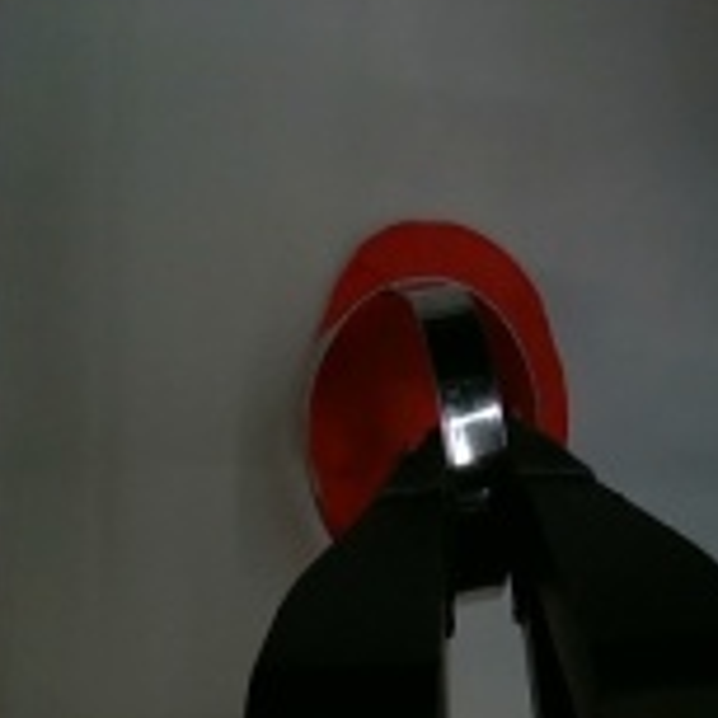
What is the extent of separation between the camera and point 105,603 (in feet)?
0.705

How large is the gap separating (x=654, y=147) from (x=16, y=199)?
18.8 centimetres

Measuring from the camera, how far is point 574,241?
0.716ft

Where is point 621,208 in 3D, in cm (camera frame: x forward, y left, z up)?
(21.9, -8.1, 3.4)

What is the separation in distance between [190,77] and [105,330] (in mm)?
59

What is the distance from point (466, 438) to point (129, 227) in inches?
5.41

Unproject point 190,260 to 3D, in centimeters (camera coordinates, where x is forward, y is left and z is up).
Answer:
(21.7, 4.8, 2.1)

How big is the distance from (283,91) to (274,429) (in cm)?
7.4

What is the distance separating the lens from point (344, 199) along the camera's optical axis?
0.217 metres

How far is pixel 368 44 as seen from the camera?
0.716ft

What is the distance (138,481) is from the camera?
0.707 feet

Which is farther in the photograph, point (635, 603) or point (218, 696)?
point (218, 696)

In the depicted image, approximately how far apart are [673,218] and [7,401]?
0.656ft

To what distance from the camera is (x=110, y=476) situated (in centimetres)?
21.6

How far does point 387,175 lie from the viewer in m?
0.218

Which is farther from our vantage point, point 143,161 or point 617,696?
point 143,161

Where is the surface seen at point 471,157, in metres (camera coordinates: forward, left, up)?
(0.218, -0.034, 0.045)

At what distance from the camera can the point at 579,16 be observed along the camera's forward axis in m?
0.219

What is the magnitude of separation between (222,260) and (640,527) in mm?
149

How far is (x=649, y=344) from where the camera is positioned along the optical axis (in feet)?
0.715

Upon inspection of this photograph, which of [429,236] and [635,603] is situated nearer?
[635,603]
